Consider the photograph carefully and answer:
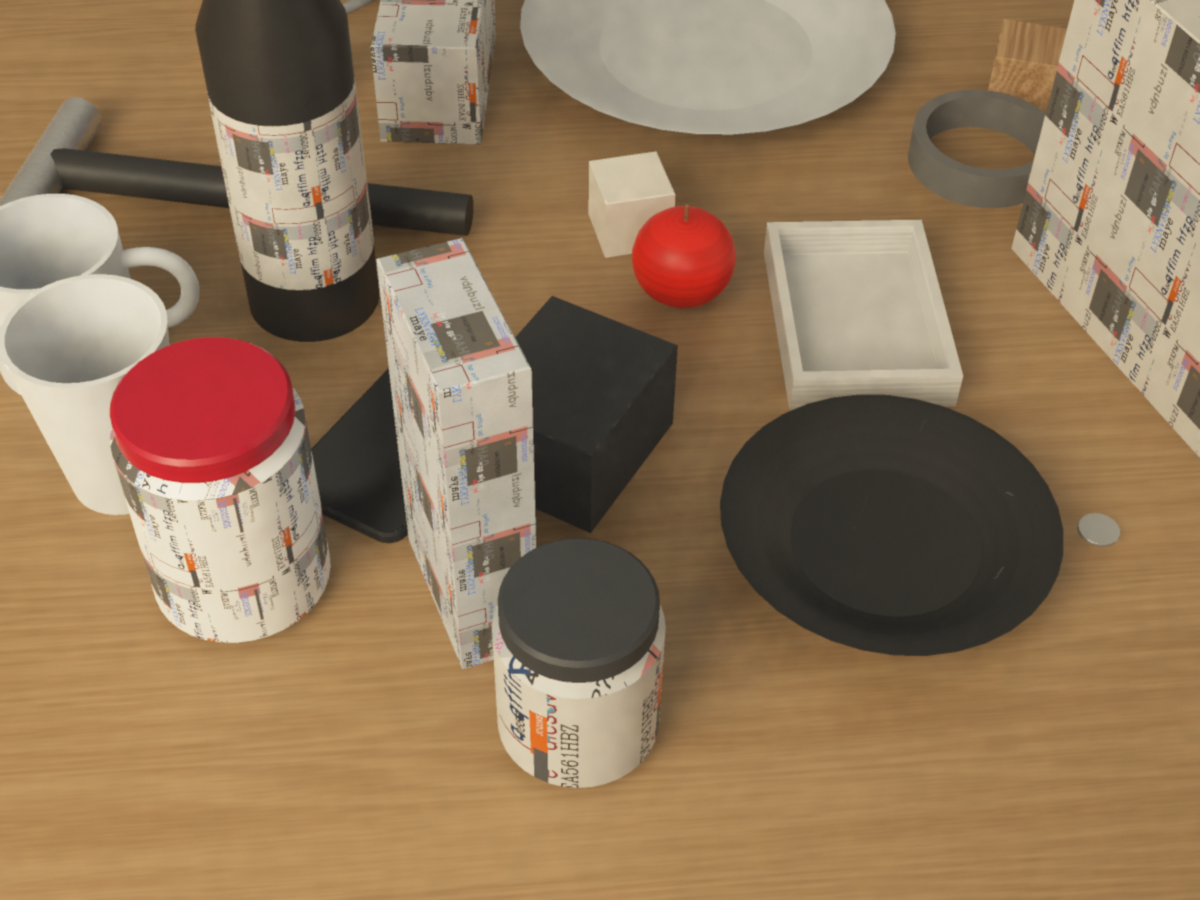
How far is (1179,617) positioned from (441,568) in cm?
36.5

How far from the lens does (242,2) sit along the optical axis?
0.795 metres

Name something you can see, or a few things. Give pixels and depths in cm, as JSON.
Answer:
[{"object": "block", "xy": [626, 198], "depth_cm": 96.8}]

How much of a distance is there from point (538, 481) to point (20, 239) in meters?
0.326

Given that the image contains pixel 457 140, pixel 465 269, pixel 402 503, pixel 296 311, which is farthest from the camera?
pixel 457 140

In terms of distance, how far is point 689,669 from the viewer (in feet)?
2.603

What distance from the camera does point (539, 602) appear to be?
699 millimetres

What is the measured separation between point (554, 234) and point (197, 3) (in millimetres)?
361

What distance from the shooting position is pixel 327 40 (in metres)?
0.817

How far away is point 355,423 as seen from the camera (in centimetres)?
88.9

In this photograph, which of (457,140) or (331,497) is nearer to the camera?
(331,497)

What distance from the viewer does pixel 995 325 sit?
96.0 centimetres

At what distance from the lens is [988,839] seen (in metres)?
0.733

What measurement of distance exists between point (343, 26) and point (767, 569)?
1.129 ft

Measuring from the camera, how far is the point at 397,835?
28.79 inches

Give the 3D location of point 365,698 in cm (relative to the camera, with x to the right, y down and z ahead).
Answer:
(-11.1, 11.7, 78.0)

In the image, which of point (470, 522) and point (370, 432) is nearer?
point (470, 522)

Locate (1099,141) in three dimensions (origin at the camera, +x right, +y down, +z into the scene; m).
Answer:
(0.270, -0.167, 0.893)
